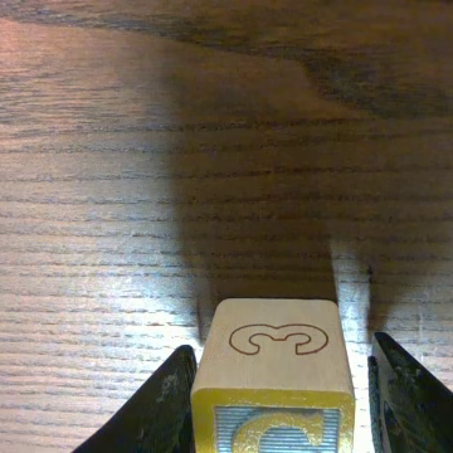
> Estimate the sideways and vertical offset of the wooden cube at (271, 365) from the gripper's line of sight.
0.000 metres to the left, 0.014 metres up
> What depth does the camera see the wooden cube at (271, 365) at?
a: 0.078 metres
b: 0.038 metres
c: 0.162 metres
a
